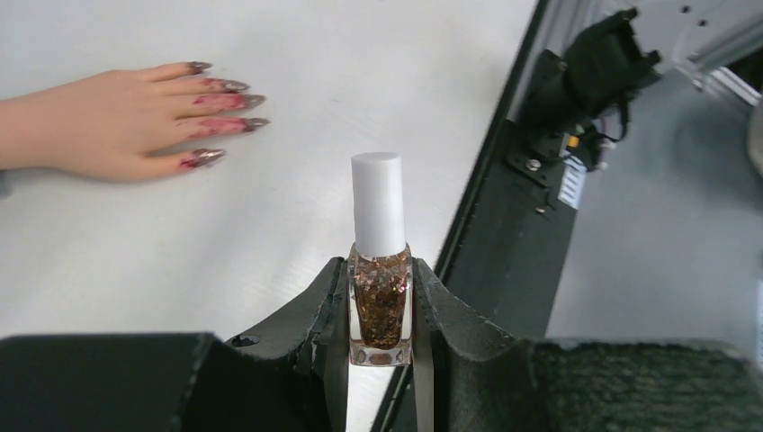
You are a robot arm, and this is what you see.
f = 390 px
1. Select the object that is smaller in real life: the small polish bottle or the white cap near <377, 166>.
white cap
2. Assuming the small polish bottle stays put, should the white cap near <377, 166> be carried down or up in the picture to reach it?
down
